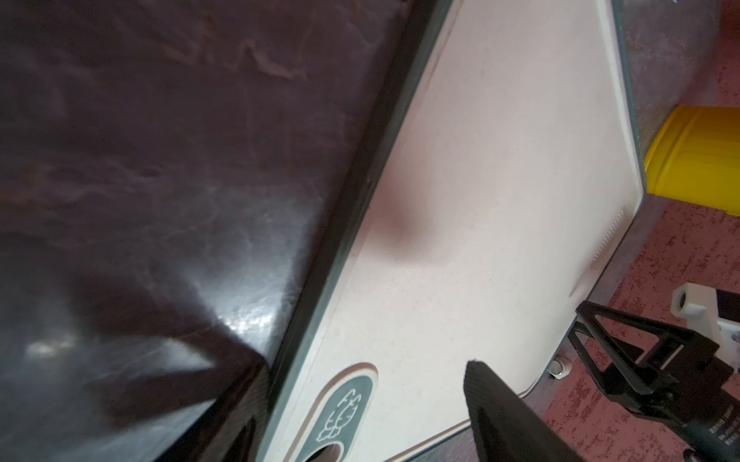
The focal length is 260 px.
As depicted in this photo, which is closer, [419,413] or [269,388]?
[269,388]

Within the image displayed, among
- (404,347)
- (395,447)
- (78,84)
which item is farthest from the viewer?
(395,447)

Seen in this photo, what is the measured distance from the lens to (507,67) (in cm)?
9.5

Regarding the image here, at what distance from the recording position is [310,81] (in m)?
0.070

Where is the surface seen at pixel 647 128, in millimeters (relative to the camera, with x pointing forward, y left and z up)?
(246, -267, 90)

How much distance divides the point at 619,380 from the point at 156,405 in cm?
43.7

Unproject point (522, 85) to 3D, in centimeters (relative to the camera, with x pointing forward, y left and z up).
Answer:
(10.3, -6.2, 5.4)

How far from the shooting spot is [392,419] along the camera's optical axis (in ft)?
0.492

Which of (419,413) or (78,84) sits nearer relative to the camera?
(78,84)

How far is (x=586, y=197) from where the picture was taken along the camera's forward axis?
198 millimetres

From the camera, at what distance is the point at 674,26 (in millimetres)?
188

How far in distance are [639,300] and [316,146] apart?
75.7 centimetres

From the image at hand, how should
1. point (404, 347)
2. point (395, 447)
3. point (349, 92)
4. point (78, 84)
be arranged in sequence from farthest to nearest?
1. point (395, 447)
2. point (404, 347)
3. point (349, 92)
4. point (78, 84)

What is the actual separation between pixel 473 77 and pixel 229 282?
0.328 ft

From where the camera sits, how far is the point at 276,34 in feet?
0.202

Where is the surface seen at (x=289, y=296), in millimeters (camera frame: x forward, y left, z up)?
(88, 27, -22)

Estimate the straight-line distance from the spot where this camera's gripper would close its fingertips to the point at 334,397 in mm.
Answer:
30

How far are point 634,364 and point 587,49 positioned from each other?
282mm

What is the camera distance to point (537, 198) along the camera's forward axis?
147 mm

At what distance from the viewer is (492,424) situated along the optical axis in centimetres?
7.7

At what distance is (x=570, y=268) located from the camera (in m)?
0.264

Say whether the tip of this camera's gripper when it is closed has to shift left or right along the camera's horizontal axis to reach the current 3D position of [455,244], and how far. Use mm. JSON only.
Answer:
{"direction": "right", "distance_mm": 40}

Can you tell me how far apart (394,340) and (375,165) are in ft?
0.261

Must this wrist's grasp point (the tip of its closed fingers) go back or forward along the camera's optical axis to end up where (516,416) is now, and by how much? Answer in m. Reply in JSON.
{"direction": "back", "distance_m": 0.028}

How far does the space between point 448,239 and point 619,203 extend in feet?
0.970

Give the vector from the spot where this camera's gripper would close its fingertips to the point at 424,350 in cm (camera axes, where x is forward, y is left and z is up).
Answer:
(4.6, -3.1, -1.2)

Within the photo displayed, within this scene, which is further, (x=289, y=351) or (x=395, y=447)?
(x=395, y=447)
